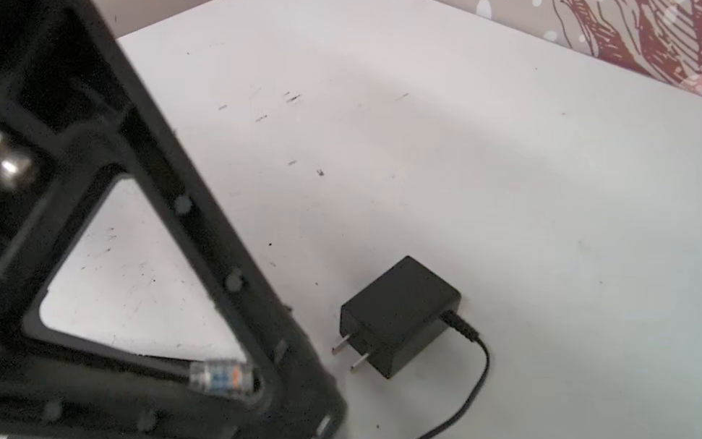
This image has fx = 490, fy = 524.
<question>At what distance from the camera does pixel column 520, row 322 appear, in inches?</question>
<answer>11.1 inches.</answer>
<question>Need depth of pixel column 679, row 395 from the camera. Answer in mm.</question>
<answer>259 millimeters.</answer>
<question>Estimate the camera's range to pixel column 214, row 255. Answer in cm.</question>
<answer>7.7 centimeters.</answer>
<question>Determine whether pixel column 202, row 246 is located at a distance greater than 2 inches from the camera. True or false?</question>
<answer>True.</answer>
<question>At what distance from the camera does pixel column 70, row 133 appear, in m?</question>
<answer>0.063 meters.</answer>
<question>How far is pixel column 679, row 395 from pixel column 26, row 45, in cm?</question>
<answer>29.0 centimeters.</answer>
